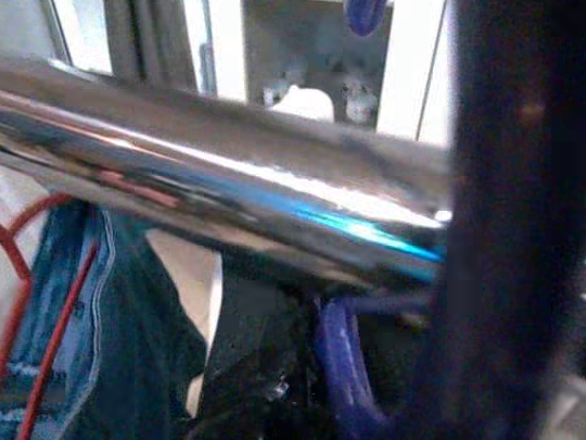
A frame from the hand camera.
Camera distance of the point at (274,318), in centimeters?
6.8 centimeters

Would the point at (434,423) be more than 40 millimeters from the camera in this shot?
yes

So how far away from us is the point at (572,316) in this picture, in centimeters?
5.6 centimeters

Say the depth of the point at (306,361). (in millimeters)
65 millimeters

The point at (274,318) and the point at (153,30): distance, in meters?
1.172 meters

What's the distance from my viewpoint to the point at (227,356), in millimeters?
64 millimeters

